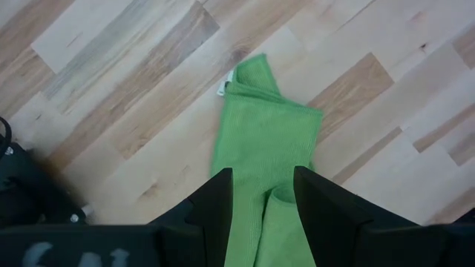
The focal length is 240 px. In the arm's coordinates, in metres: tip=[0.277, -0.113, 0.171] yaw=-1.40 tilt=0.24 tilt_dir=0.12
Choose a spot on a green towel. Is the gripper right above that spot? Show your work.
Green towel: pixel (269, 128)
Going straight down, the gripper lands at: (247, 136)
Gap right in the image ~ 0.025 m
Gap up in the image ~ 0.009 m
Image right, in the arm's axes = (cos(yaw), sin(yaw)) = (cos(-1.40), sin(-1.40)) = (0.170, -0.985)
Image up, in the arm's axes = (-sin(yaw), cos(yaw)) = (0.985, 0.170)
Move = gap right * image right + gap up * image up = 0.025 * (0.170, -0.985) + 0.009 * (0.985, 0.170) = (0.013, -0.023) m
Goal = tip + move = (0.277, -0.113) + (0.013, -0.023) = (0.290, -0.136) m
Length of the move = sqrt(0.013**2 + (-0.023)**2) = 0.026 m
Lined up (within 0.02 m)? 0.026 >= 0.02, so no
